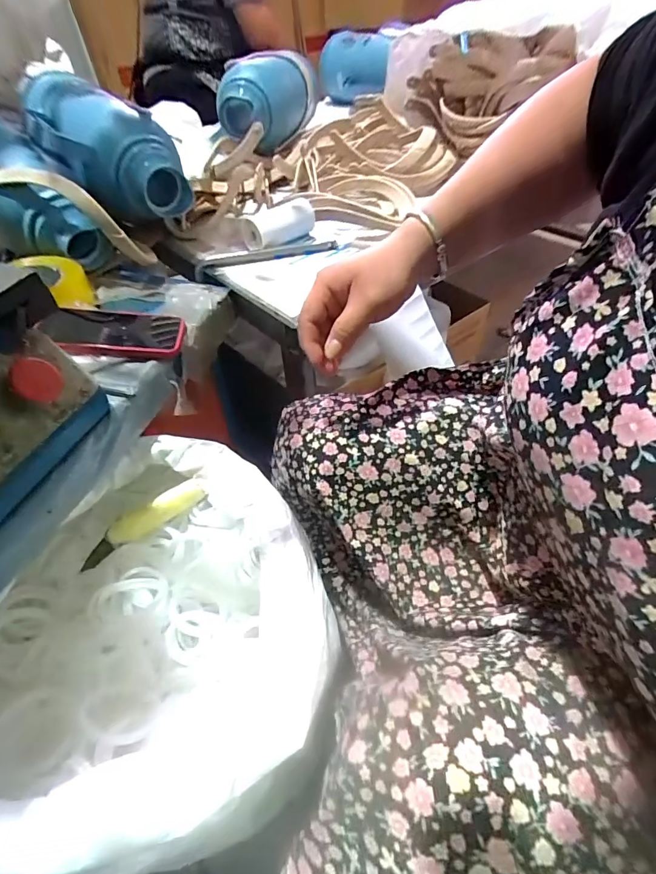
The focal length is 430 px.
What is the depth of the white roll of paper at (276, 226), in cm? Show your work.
Edge pixels: (240, 234), (314, 212)
Physical span parallel to the image plane ≈ 12.6 cm
Apparent span = sqrt((314 - 240)^2 + (234 - 212)^2) = 77 px
Distance from the camera = focal length * physical span / apparent span = 430 * 12.6 / 77 = 70.4 cm
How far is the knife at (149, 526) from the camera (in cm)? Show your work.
Edge pixels: (84, 562), (207, 491)
Physical span parallel to the image plane ≈ 17.0 cm
Apparent span = sqrt((207 - 84)^2 + (562 - 491)^2) = 142 px
Distance from the camera = focal length * physical span / apparent span = 430 * 17.0 / 142 = 51.5 cm
